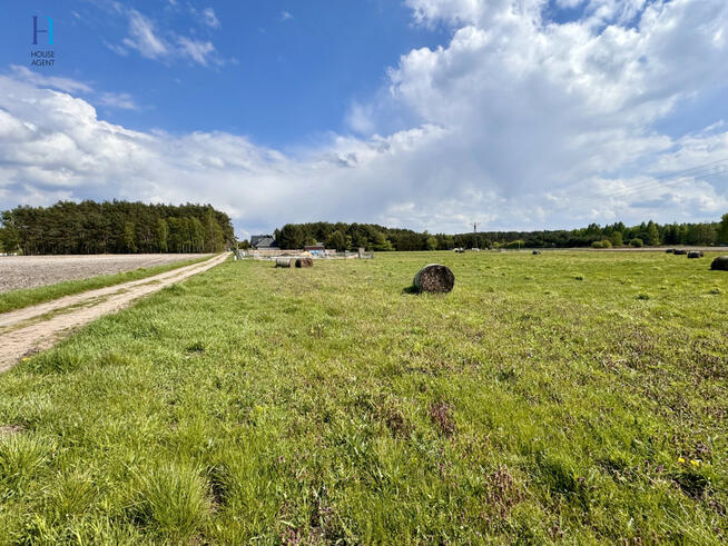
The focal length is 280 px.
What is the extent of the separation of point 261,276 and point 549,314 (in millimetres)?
21408

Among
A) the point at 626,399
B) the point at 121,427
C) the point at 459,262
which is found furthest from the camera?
the point at 459,262

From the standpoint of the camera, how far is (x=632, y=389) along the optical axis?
464cm

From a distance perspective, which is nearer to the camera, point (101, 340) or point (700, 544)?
point (700, 544)

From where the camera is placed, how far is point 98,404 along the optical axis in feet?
13.3

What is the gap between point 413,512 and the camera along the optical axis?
100 inches

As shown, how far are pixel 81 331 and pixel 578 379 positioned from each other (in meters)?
12.3

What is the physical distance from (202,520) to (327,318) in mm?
6952

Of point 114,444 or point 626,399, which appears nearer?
point 114,444

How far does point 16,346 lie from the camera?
23.3 ft

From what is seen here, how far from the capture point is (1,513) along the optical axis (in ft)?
7.55

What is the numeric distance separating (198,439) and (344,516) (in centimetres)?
205

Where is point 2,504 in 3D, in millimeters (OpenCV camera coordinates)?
(-3155, 2022, 2414)

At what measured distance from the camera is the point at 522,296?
43.5 ft

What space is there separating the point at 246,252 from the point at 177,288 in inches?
2326

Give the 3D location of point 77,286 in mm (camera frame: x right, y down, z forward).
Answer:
(-17178, 801, 16562)

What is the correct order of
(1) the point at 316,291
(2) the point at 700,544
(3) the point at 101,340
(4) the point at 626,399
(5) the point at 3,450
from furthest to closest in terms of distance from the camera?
(1) the point at 316,291 > (3) the point at 101,340 > (4) the point at 626,399 > (5) the point at 3,450 > (2) the point at 700,544

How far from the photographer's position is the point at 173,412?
4008 millimetres

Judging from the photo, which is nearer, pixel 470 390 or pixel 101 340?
pixel 470 390

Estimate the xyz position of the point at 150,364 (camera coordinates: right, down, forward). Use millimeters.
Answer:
(-4287, 1836, 5559)

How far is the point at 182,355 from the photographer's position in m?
6.17

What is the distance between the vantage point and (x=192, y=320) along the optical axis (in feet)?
29.3

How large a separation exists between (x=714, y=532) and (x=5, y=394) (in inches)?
353
